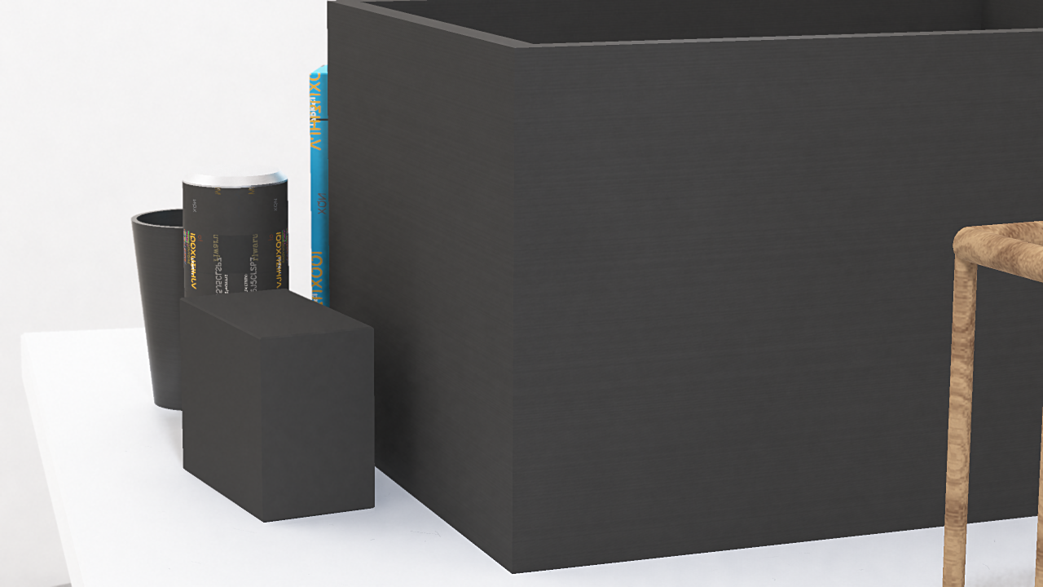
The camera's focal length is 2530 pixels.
Judging by eye, the box at pixel [278, 403] is 112.5 cm from the camera.
Judging by eye, the spot at [624, 399] is 106.4 cm from the camera.
Judging by eye, the spot at [706, 156] is 105.7 cm from the camera.
Judging by eye, the spot at [275, 227] is 126.7 cm from the camera.
Judging by eye, the spot at [644, 15] is 130.4 cm from the camera.
Judging by eye, the spot at [475, 411] is 108.9 cm from the camera.
The distance from the spot at [882, 294] to the box at pixel [278, 403] is 27.1 cm.
